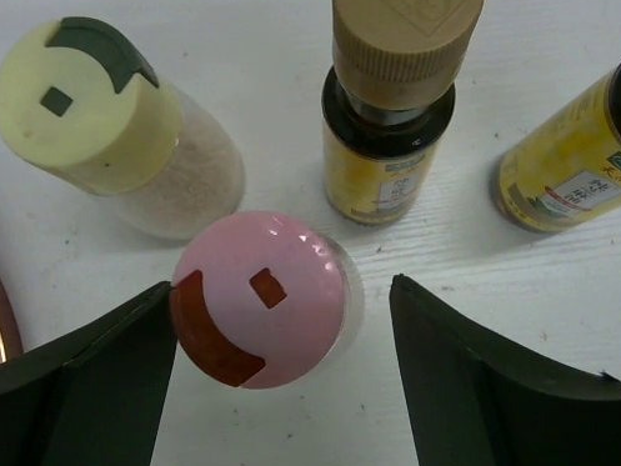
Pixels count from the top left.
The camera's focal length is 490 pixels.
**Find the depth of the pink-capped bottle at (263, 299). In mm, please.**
127 millimeters

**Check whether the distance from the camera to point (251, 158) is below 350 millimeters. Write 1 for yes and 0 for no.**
1

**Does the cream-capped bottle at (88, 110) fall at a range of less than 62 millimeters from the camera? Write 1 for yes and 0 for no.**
0

